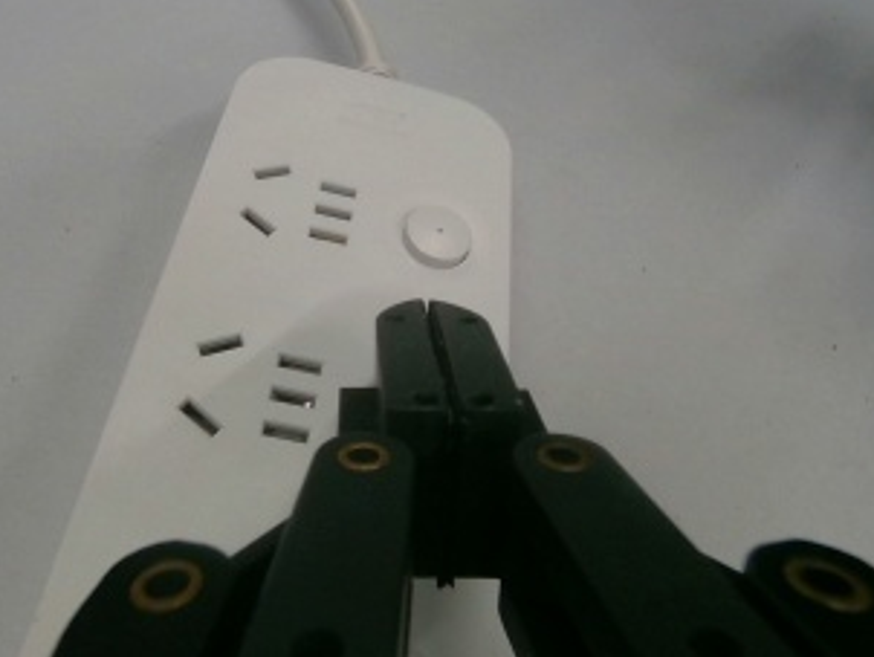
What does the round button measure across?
1.4 cm.

